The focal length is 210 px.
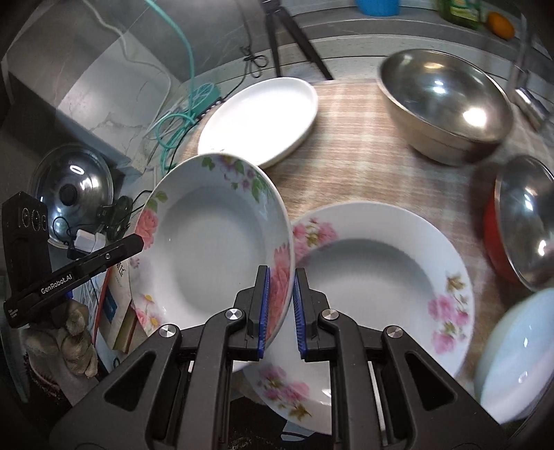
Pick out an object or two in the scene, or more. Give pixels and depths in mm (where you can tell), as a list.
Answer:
- large steel bowl (446,103)
- plain white plate (259,118): 297 mm
- pale bowl (519,353)

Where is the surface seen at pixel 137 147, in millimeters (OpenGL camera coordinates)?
(-374, 191, -456)

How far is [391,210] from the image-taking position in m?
0.151

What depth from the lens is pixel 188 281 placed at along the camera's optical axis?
17.0 cm

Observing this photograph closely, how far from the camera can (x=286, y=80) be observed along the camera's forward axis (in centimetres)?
26.4

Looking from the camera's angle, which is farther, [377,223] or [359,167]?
[359,167]

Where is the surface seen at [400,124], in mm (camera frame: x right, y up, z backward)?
(105, 81, -148)

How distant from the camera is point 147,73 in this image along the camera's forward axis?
0.412m

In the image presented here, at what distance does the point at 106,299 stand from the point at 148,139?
415 millimetres

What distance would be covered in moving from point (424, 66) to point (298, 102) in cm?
17.3

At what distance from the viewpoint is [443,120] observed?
6.10 inches

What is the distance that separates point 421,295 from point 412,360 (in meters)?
0.105

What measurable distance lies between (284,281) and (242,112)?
0.284 m

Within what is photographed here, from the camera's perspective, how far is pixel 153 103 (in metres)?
0.462

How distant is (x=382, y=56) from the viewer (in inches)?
11.30

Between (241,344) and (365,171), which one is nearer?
(241,344)

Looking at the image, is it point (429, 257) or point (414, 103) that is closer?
point (429, 257)

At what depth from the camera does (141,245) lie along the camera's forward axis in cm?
16.9
